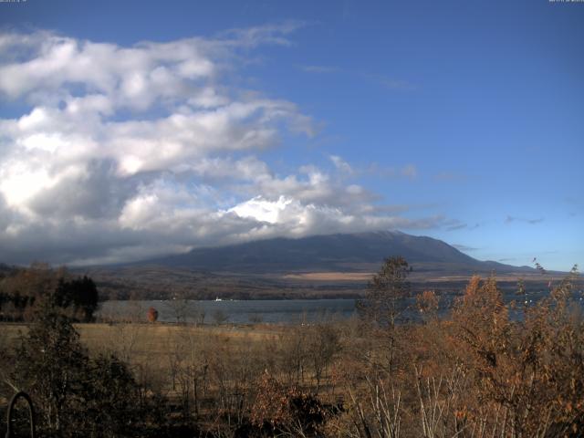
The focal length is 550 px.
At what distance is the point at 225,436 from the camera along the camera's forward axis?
2194 cm

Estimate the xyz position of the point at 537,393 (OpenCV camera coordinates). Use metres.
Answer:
(4.17, 2.96, 9.24)

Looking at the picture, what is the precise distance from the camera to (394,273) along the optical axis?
34219 mm

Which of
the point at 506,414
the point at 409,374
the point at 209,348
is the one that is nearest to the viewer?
the point at 506,414

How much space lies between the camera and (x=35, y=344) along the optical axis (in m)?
15.9

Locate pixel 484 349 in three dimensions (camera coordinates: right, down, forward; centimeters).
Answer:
(351, 239, 998)

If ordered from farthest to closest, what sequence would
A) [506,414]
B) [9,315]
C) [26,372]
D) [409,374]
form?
[9,315], [409,374], [26,372], [506,414]

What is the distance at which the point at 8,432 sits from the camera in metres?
5.88

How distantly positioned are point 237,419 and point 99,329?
32.7 meters

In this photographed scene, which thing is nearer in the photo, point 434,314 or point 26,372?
point 26,372

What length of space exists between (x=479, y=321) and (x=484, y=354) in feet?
16.4

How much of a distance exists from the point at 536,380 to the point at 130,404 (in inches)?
495

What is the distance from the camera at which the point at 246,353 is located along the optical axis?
1277 inches

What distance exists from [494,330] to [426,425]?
102 inches

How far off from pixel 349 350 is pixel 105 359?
1975 cm

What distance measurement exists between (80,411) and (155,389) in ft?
38.7

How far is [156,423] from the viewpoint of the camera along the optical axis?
2111cm

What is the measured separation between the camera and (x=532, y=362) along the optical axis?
30.6 ft

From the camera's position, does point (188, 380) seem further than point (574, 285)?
Yes

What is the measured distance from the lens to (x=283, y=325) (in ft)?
180

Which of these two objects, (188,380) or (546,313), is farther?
(188,380)

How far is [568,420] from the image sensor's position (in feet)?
29.3

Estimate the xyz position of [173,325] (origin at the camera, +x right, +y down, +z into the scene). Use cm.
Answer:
(-1626, 1463, 7506)
